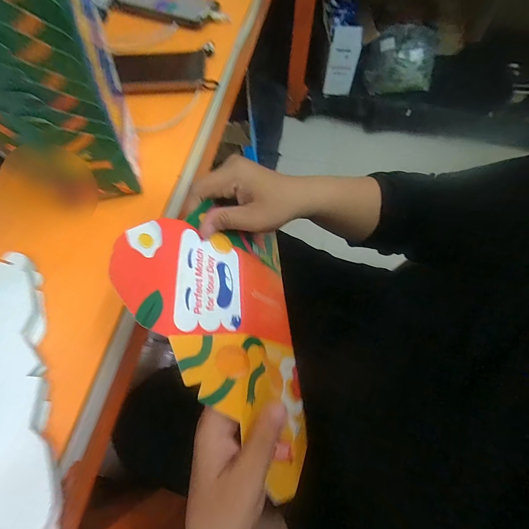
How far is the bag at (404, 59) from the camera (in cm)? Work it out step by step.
Endpoints: (362, 58), (435, 58)
True span ≈ 31.4 cm
Span in pixels = 435 - 362 = 73 px
Focal length ≈ 300 px
Distance = focal length · true span / span in pixels = 300 · 31.4 / 73 = 129.0 cm
